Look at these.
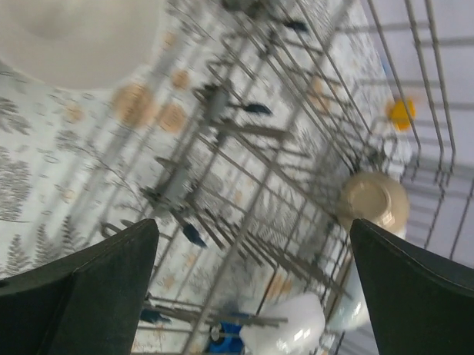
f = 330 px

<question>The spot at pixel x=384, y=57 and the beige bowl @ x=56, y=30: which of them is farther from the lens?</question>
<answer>The spot at pixel x=384, y=57.</answer>
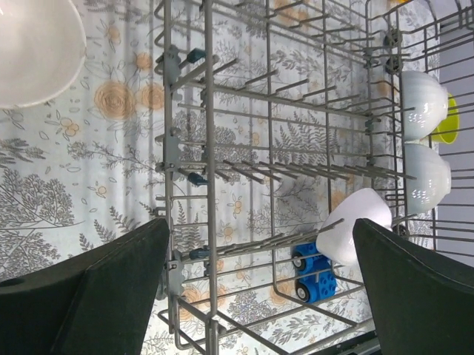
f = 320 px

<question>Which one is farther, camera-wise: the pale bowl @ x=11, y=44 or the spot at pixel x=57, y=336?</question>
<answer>The pale bowl @ x=11, y=44.</answer>
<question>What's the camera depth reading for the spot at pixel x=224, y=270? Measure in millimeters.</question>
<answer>Approx. 403 mm.</answer>
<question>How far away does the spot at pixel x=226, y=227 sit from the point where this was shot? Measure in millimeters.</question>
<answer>Approx. 407 mm.</answer>
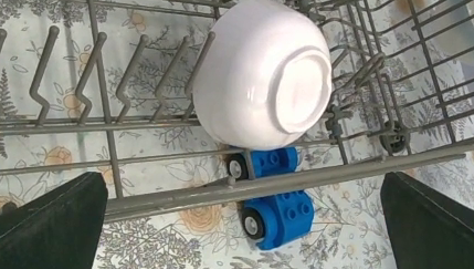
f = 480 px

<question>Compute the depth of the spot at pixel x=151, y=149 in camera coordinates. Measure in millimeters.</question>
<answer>Approx. 376 mm.</answer>
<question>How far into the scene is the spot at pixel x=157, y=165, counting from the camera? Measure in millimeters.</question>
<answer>Approx. 375 mm.</answer>
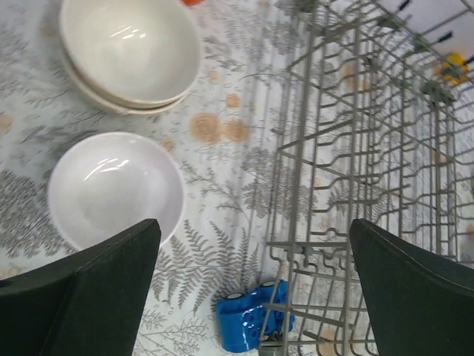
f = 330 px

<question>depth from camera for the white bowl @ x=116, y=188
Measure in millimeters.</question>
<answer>Approx. 334 mm.</answer>
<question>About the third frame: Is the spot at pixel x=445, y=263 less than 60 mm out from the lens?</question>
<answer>Nope.</answer>
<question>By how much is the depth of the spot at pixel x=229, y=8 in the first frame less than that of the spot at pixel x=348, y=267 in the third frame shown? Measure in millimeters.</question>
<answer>121 mm.</answer>
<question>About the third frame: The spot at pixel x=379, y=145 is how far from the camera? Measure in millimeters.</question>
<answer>Approx. 540 mm.</answer>
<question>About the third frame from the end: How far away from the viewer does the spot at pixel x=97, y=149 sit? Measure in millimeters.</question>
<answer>Approx. 331 mm.</answer>
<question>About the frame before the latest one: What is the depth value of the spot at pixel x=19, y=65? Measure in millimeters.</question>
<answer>Approx. 333 mm.</answer>
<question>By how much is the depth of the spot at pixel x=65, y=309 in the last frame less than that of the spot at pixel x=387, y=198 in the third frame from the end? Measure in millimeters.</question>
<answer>518 mm.</answer>
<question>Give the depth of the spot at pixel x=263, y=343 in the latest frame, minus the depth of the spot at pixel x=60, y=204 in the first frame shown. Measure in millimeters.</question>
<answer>70 mm.</answer>
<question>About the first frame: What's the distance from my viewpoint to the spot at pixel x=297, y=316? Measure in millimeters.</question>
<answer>Approx. 375 mm.</answer>
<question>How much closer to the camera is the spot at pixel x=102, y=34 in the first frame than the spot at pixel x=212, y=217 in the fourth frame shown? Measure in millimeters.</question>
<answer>122 mm.</answer>
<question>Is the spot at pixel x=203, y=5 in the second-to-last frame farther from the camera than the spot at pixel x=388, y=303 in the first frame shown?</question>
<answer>Yep.</answer>
